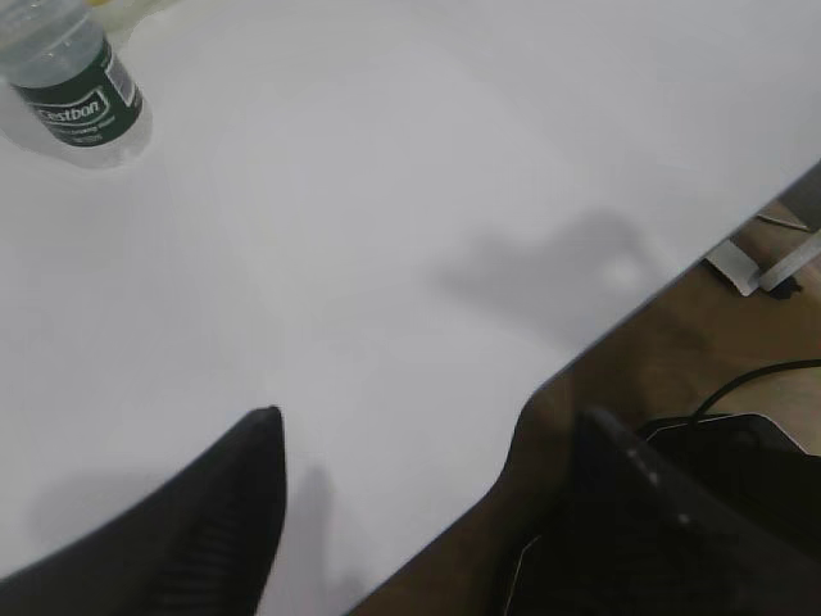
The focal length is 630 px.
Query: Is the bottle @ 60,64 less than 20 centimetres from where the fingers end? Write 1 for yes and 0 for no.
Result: 0
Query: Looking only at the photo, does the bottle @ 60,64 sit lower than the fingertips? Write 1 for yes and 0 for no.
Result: 0
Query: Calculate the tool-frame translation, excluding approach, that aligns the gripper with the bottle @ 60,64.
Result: left 19.0 centimetres, then up 6.0 centimetres
